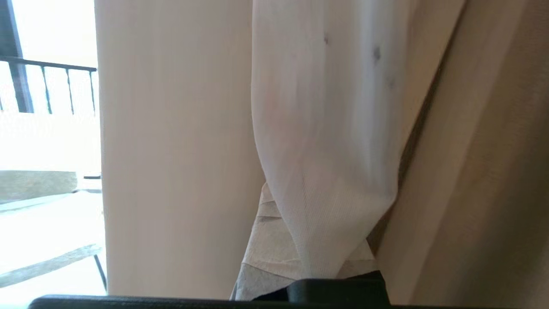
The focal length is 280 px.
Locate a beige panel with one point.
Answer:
[171,150]

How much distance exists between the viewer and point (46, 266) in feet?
3.844

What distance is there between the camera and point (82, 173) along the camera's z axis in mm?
1611

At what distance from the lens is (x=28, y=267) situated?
113.4cm
